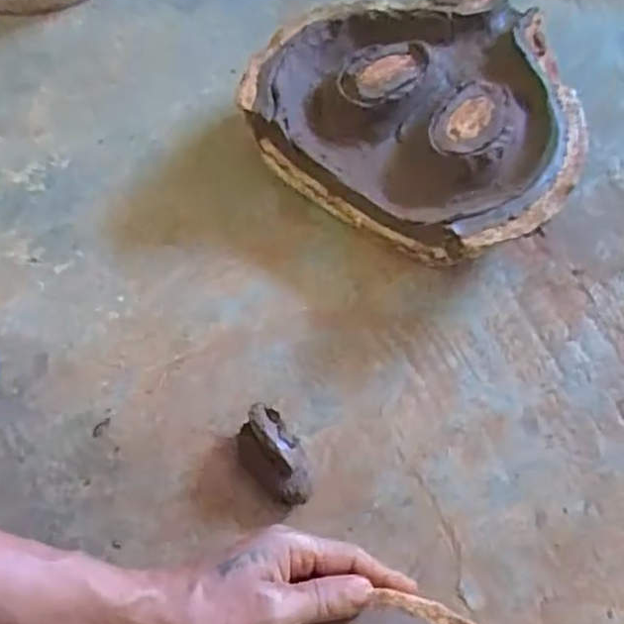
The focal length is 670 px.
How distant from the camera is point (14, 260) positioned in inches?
22.37

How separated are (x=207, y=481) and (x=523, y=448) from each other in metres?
0.227

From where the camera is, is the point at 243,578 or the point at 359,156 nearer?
the point at 243,578

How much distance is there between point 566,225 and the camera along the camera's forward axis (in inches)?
22.24

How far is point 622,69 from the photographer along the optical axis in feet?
2.027

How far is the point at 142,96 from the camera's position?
2.185ft

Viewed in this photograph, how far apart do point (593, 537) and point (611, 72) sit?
0.415 metres

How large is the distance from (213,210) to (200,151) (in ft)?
0.206

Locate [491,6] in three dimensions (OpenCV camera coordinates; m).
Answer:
(0.158, -0.268, 0.595)

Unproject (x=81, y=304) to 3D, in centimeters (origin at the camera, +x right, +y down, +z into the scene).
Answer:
(-19.1, -0.6, 56.2)

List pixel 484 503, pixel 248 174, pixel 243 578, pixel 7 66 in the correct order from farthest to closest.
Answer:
1. pixel 7 66
2. pixel 248 174
3. pixel 484 503
4. pixel 243 578

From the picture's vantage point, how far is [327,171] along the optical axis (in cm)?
55.1

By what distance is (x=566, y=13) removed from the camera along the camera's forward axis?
643 millimetres

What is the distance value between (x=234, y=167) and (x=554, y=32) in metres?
0.320

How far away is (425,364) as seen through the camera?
51.2 cm

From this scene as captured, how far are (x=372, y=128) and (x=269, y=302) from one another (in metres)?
0.174

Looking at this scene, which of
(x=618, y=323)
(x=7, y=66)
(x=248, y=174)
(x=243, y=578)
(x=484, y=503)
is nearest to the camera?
(x=243, y=578)

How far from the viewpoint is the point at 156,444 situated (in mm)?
498

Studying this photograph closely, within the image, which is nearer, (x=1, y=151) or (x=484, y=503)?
(x=484, y=503)

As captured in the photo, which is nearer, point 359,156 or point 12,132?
point 359,156

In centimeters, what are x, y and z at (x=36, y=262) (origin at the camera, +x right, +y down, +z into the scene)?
(-23.2, -4.1, 57.1)

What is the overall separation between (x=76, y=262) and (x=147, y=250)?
0.197 feet

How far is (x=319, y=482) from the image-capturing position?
477mm
